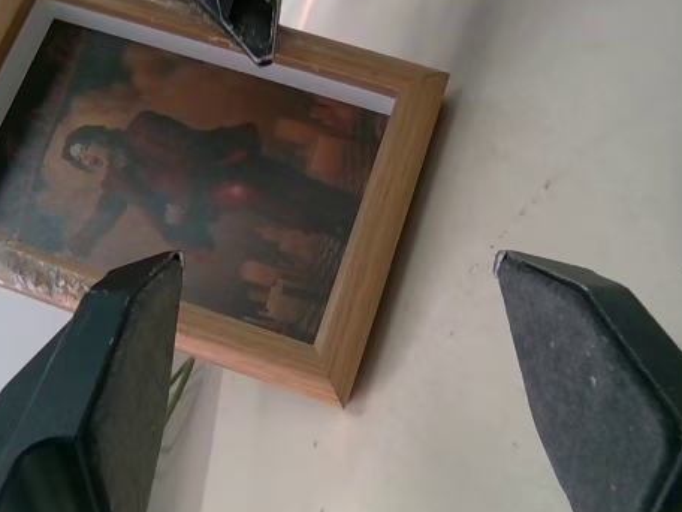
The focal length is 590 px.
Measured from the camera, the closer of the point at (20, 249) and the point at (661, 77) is the point at (661, 77).
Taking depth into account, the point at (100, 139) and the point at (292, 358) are 0.11 metres apart.
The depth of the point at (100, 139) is 0.22 metres.
